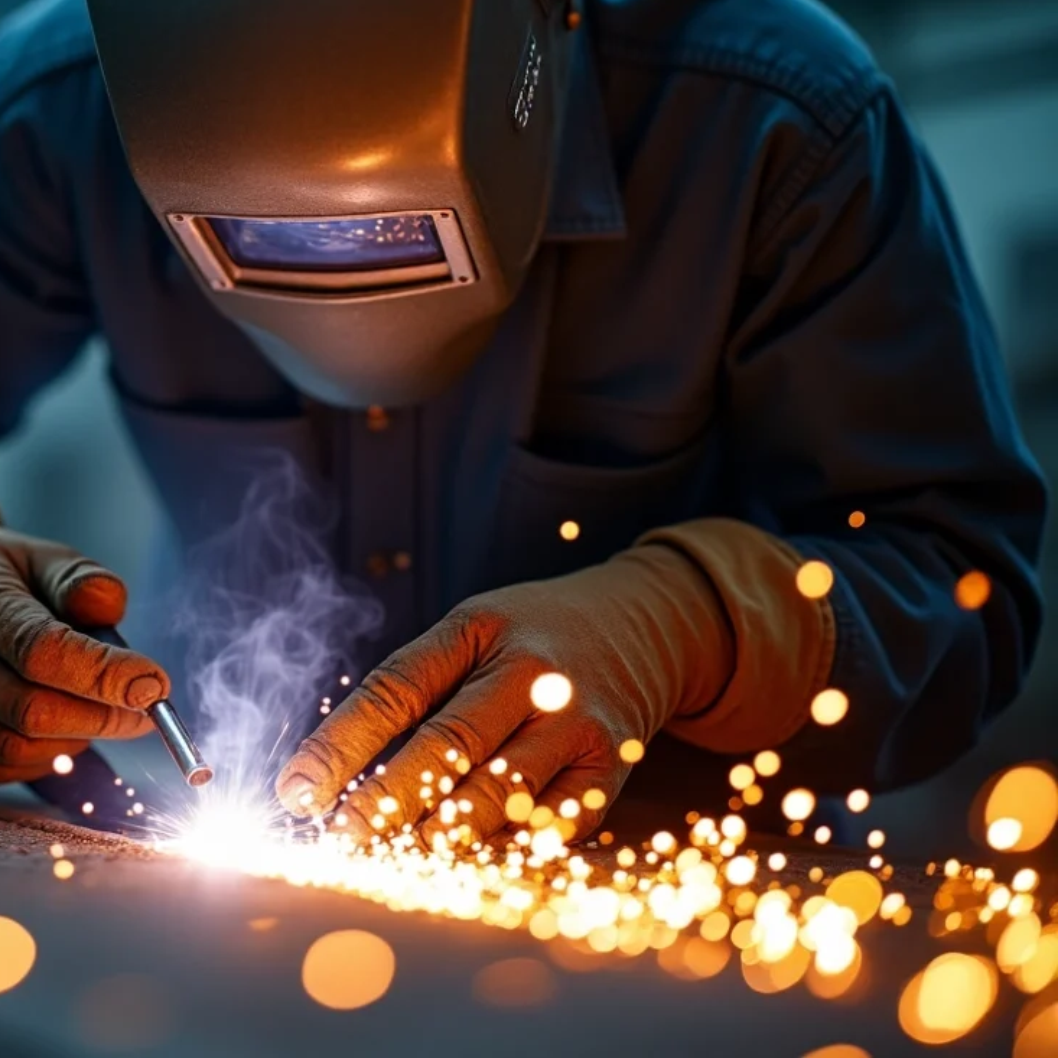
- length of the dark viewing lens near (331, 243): 4.0 inches.
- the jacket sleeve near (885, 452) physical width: 5.7 inches.
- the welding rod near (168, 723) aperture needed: 0.4 inches.
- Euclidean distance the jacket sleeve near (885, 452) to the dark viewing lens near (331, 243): 12.7 inches.
